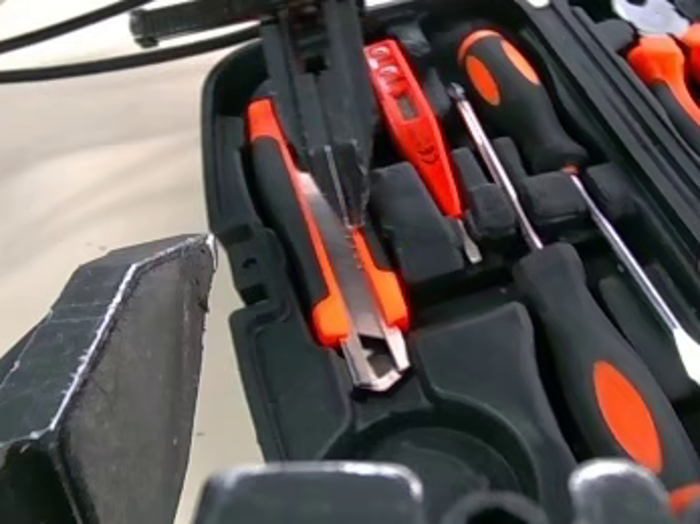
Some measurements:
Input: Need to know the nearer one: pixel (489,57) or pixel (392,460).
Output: pixel (392,460)
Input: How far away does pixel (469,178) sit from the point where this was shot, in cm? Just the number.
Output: 27.5
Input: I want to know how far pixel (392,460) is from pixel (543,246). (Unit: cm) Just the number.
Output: 8.5
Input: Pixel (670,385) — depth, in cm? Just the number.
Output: 21.8
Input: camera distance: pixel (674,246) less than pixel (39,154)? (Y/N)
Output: Y
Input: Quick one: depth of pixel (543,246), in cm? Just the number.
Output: 25.4
